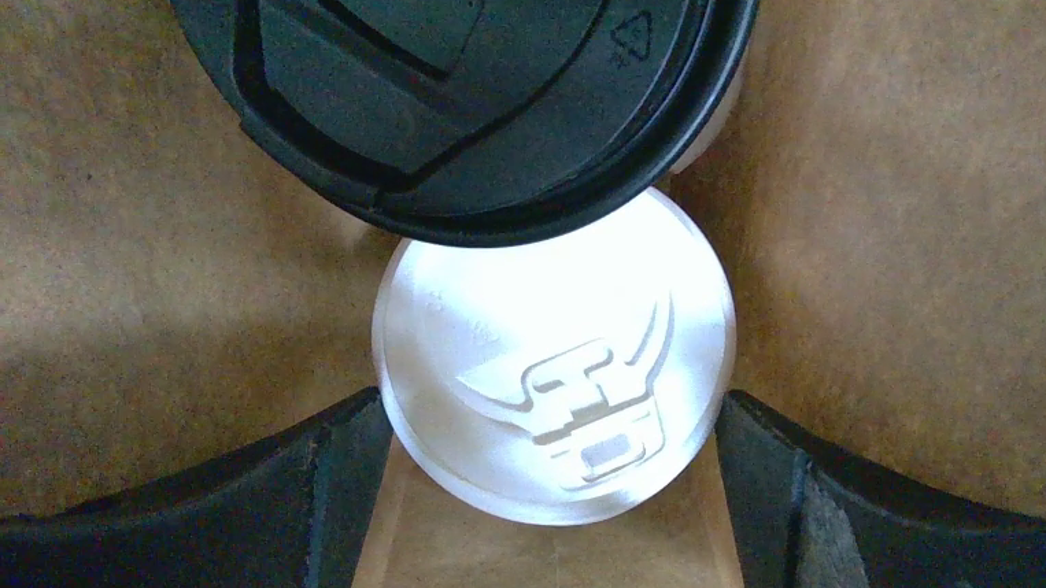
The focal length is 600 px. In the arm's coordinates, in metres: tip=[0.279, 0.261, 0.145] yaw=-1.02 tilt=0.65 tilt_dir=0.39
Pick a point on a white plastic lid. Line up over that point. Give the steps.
White plastic lid: at (554, 341)
Going straight down, the gripper lands at: (551, 401)
Offset right in the image ~ 0.001 m
Offset up in the image ~ 0.017 m
Image right, in the arm's axes = (cos(yaw), sin(yaw)) = (cos(-1.02), sin(-1.02)) = (0.523, -0.852)
Image up, in the arm's axes = (-sin(yaw), cos(yaw)) = (0.852, 0.523)
Move = offset right * image right + offset up * image up = 0.001 * (0.523, -0.852) + 0.017 * (0.852, 0.523) = (0.015, 0.008) m
Target = tip + move = (0.279, 0.261) + (0.015, 0.008) = (0.294, 0.269) m
Length of the move = sqrt(0.015**2 + 0.008**2) = 0.017 m
Lined up already (within 0.02 m)? 0.017 < 0.02, so yes
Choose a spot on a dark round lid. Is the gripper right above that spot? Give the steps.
Dark round lid: at (477, 115)
Going straight down, the gripper lands at: (551, 401)
Offset right in the image ~ -0.015 m
Offset up in the image ~ 0.064 m
Image right, in the arm's axes = (cos(yaw), sin(yaw)) = (cos(-1.02), sin(-1.02)) = (0.523, -0.852)
Image up, in the arm's axes = (-sin(yaw), cos(yaw)) = (0.852, 0.523)
Move = offset right * image right + offset up * image up = -0.015 * (0.523, -0.852) + 0.064 * (0.852, 0.523) = (0.047, 0.046) m
Target = tip + move = (0.279, 0.261) + (0.047, 0.046) = (0.326, 0.307) m
Length of the move = sqrt(0.047**2 + 0.046**2) = 0.066 m
Lined up (within 0.02 m)? 0.066 >= 0.02, so no
